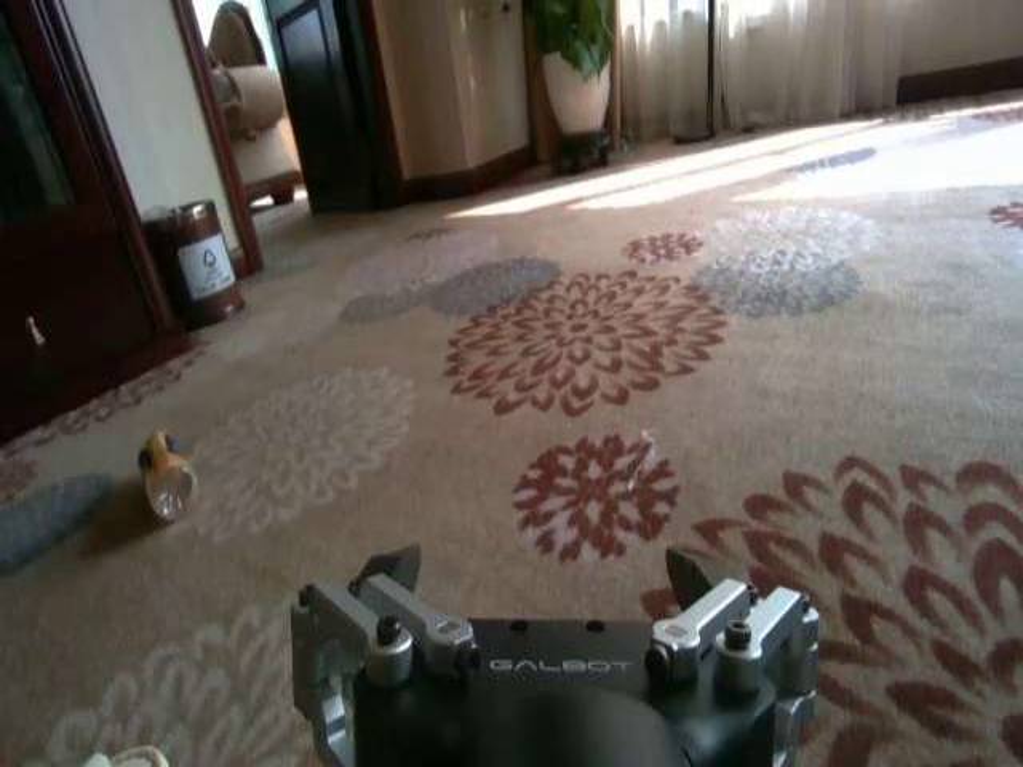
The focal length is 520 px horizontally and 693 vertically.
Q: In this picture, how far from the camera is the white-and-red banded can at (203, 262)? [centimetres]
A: about 157.3 cm
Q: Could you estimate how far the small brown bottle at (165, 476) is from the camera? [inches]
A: about 30.7 in
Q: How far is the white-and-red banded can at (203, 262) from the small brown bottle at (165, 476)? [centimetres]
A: about 97.9 cm
